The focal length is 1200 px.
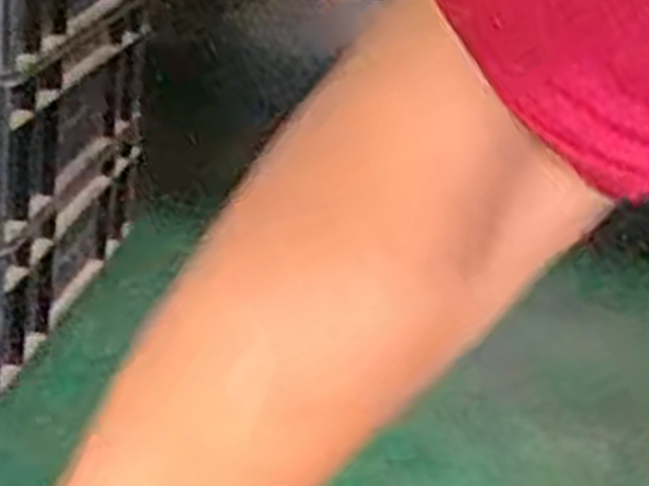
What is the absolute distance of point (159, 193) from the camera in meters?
1.069

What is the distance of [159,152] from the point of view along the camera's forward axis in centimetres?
107.0

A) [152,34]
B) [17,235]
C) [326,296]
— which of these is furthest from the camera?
[152,34]

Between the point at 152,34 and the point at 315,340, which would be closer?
the point at 315,340

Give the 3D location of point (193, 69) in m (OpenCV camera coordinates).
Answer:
(-0.117, -0.155, 1.069)

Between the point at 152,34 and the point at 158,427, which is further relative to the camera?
the point at 152,34

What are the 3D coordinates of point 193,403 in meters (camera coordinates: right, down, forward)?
(-0.031, 0.038, 0.285)

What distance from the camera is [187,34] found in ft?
3.456

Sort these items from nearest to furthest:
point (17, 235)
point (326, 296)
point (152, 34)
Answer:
point (326, 296)
point (17, 235)
point (152, 34)

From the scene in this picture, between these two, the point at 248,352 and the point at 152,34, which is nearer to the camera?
the point at 248,352

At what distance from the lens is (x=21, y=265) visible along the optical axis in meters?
0.771

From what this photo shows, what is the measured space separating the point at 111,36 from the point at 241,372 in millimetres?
699

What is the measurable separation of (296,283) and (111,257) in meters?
0.791

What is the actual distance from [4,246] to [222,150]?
416 mm

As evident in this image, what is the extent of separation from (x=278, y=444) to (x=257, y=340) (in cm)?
2.5

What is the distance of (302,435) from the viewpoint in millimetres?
283

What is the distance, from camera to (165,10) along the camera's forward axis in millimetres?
995

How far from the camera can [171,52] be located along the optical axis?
1026 millimetres

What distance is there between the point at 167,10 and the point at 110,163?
5.42 inches

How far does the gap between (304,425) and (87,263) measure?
74.3 cm

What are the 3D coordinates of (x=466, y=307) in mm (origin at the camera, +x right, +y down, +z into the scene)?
(33, 15, 286)

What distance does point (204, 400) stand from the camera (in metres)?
0.284

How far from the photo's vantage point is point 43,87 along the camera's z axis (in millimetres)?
769
